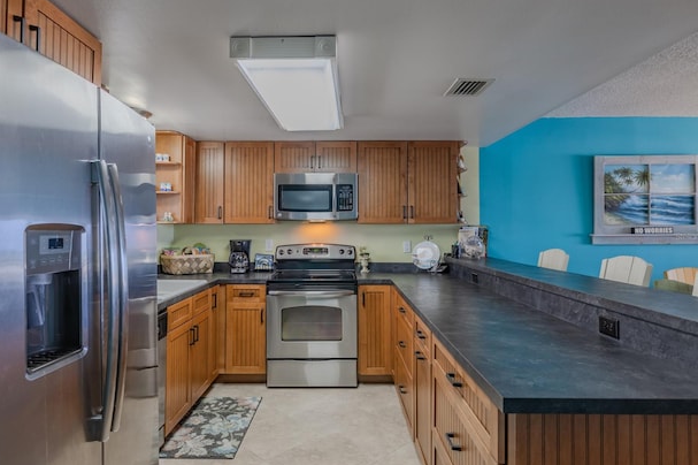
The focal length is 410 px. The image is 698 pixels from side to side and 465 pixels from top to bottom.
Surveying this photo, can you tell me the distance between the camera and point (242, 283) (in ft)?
11.6

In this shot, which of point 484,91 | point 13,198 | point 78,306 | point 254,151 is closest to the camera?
point 13,198

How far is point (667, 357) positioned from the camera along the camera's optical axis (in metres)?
1.26

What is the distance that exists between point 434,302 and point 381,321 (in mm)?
1340

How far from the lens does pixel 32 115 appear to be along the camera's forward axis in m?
1.01

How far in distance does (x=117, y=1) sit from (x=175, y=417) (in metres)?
2.34

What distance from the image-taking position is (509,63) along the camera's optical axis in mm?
2093

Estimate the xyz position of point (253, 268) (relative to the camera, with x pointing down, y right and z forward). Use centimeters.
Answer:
(37, -97, 411)

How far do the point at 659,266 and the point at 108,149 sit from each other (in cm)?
501

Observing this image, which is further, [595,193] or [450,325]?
[595,193]

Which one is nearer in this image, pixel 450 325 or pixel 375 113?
pixel 450 325

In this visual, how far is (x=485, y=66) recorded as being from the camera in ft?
6.97

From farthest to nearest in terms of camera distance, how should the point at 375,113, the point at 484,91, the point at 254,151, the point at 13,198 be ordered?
1. the point at 254,151
2. the point at 375,113
3. the point at 484,91
4. the point at 13,198

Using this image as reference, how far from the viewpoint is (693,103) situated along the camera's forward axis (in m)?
3.83

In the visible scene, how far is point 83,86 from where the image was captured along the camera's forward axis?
1200 mm

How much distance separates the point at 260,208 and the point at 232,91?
152 centimetres

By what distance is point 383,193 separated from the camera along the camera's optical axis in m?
3.88

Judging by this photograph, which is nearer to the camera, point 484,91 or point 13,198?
point 13,198

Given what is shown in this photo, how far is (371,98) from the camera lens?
2.62 metres

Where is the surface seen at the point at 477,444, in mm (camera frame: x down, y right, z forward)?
(611, 371, 1167)

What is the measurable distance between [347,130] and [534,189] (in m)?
2.14

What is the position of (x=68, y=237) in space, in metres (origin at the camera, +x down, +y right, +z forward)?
(0.01, -0.78, 1.13)

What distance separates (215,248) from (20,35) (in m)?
2.93
